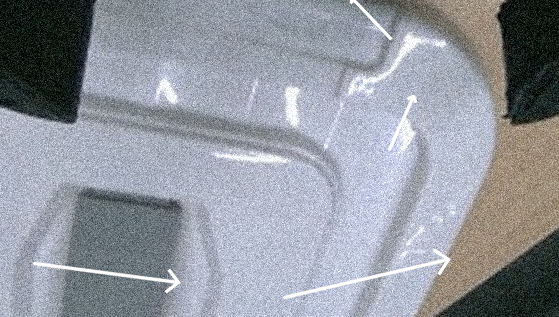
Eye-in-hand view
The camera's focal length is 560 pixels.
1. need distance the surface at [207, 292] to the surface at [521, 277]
About 132.4 cm.
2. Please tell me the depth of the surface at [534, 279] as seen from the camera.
About 133.1 cm.
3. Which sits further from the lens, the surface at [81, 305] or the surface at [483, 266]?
The surface at [483, 266].
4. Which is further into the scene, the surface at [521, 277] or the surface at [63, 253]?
The surface at [521, 277].
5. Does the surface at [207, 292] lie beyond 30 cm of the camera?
No.
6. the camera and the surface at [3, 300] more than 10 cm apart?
Yes.
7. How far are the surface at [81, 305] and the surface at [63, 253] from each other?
About 1.8 cm.
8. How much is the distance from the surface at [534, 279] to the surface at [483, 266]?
About 111.1 cm.
